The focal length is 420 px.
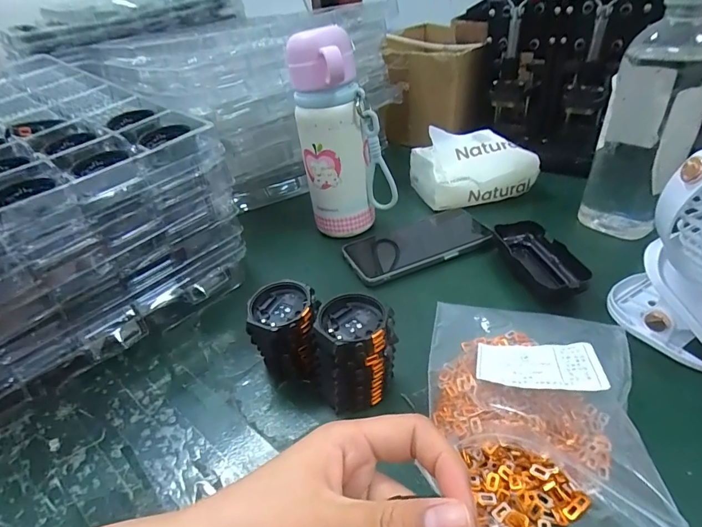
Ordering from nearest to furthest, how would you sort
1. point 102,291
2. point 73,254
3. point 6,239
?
point 6,239 → point 73,254 → point 102,291

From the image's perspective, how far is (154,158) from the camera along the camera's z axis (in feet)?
1.107

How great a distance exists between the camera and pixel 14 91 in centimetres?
54.1

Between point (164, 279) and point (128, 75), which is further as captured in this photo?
point (128, 75)

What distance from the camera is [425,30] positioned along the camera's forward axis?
850mm

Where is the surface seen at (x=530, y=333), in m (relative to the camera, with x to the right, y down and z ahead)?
(0.147, 0.058, 0.343)

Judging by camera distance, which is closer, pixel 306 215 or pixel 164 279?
pixel 164 279

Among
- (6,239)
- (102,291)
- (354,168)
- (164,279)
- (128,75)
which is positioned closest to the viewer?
(6,239)

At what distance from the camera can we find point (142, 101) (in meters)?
0.439

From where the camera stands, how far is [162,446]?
29.8 cm

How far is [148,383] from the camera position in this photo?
13.71 inches

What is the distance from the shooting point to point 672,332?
12.74 inches

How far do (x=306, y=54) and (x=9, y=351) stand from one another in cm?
35.0

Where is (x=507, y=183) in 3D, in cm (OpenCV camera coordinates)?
(19.5, -9.9, 52.0)

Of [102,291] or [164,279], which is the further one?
[164,279]

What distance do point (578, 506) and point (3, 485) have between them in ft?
1.220

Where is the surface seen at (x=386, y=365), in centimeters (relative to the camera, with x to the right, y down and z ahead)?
(2.5, 7.2, 29.6)

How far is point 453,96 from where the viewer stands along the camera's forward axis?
63.7 cm

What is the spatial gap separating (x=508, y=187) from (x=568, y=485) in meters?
0.362

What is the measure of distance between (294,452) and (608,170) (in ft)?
1.445

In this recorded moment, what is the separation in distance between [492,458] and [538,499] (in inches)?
1.25

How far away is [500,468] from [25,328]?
0.354 metres

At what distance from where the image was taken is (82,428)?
1.038 ft
